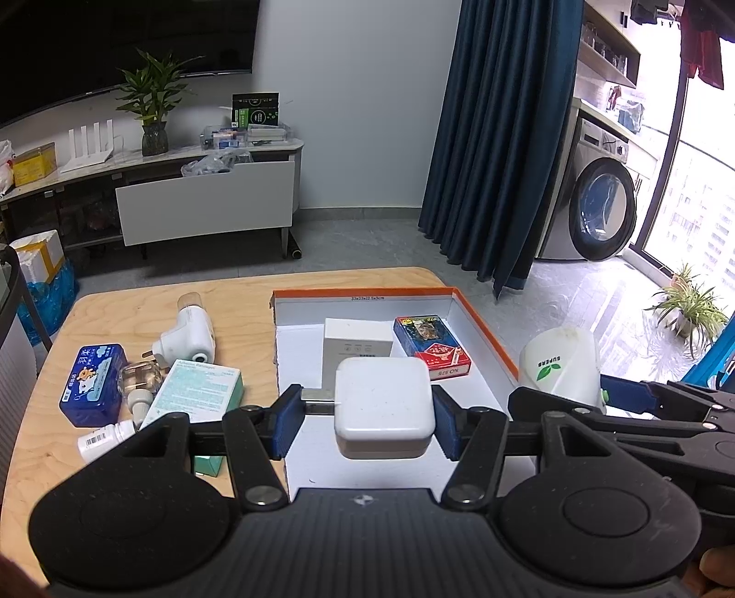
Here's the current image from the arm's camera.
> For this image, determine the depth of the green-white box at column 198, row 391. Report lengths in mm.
235 mm
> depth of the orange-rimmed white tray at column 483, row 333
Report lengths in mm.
314 mm
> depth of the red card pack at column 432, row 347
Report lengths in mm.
323 mm
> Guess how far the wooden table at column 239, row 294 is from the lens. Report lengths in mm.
391 mm
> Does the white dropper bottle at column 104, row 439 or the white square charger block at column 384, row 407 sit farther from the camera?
the white dropper bottle
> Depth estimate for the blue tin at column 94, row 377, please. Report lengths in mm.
221 mm
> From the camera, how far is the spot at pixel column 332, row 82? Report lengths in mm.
1082 mm
